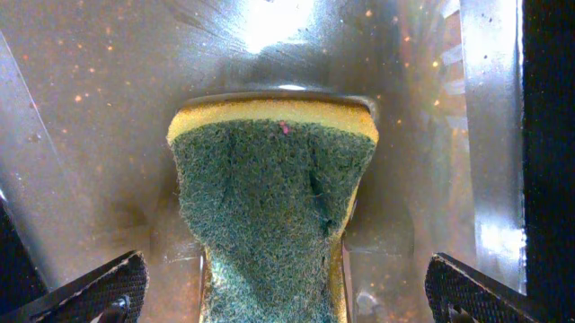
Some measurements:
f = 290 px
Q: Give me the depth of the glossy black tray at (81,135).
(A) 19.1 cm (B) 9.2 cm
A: B
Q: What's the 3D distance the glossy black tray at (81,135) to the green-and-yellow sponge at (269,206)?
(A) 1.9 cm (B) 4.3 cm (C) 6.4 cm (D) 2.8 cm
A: C
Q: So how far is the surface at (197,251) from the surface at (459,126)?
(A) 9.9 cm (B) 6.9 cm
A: A
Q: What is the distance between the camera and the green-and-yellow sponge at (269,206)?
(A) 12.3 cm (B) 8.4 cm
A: B
